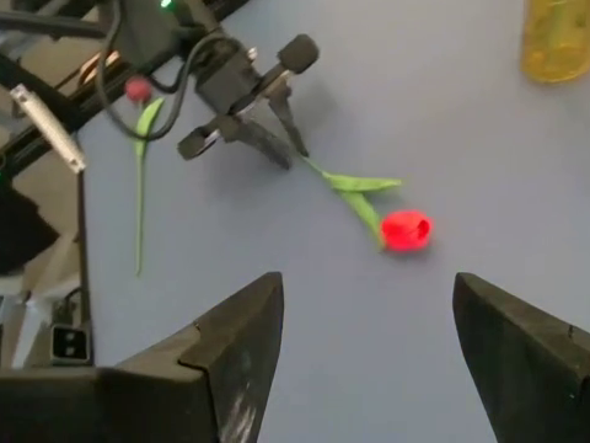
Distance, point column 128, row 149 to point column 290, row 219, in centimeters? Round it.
35

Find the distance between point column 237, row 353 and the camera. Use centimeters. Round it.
7

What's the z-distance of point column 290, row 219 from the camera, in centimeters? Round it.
44

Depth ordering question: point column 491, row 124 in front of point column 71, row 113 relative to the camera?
Yes

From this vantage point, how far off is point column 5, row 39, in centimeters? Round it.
62

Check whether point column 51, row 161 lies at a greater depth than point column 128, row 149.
Yes

